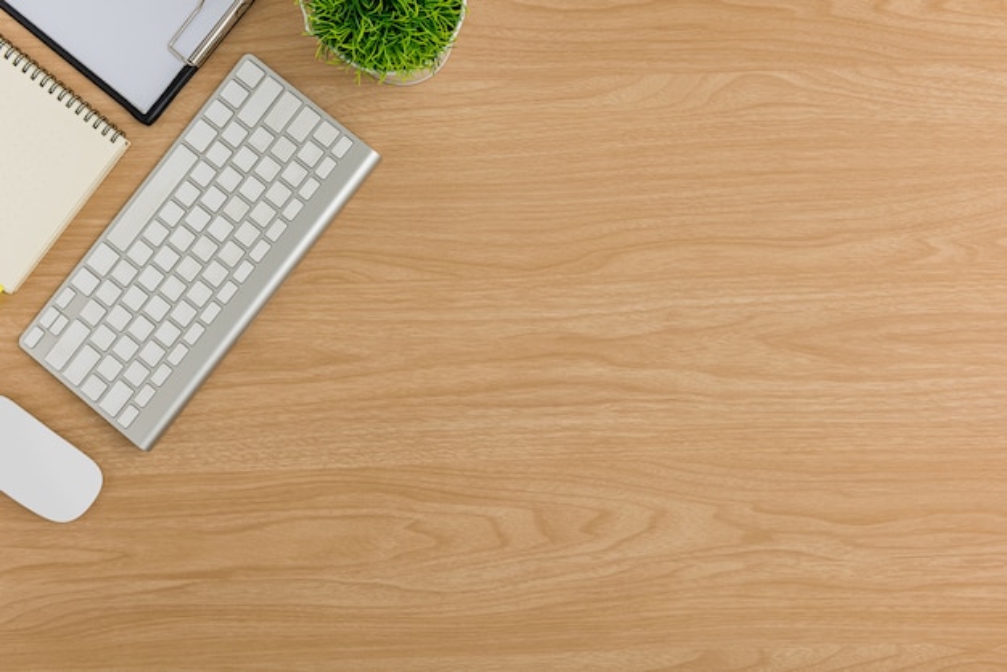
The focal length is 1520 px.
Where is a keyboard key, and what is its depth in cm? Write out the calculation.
Location: (150, 196)
Opposite edges: (113, 245), (189, 148)
Size in pixels = √((189 − 113)² + (245 − 148)²) = 123 px
True size ≈ 9.2 cm
Distance = focal length × true size ÷ size in pixels = 1520 × 9.2 ÷ 123 = 113.7 cm
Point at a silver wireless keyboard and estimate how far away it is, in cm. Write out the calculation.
Location: (198, 249)
Opposite edges: (82, 397), (314, 105)
Size in pixels = √((314 − 82)² + (397 − 105)²) = 373 px
True size ≈ 28.0 cm
Distance = focal length × true size ÷ size in pixels = 1520 × 28.0 ÷ 373 = 114.1 cm
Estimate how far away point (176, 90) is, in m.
1.148
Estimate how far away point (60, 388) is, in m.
1.161
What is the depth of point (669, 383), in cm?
116.4
